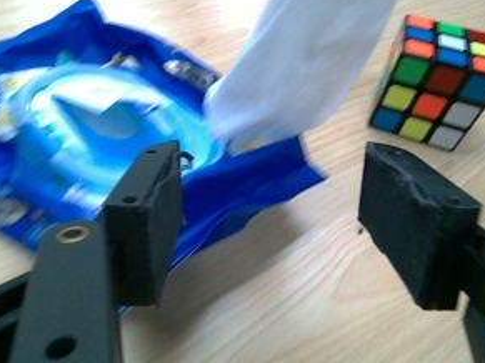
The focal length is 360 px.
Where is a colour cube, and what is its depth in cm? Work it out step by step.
Location: (440, 82)
Edges: (422, 139), (459, 27)
Span in pixels = √((459 - 422)² + (139 - 27)²) = 118 px
True span ≈ 7.1 cm
Distance = focal length × true span / span in pixels = 360 × 7.1 / 118 = 21.7 cm
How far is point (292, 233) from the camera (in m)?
0.181
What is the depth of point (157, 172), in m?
0.084
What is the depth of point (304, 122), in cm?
16.2
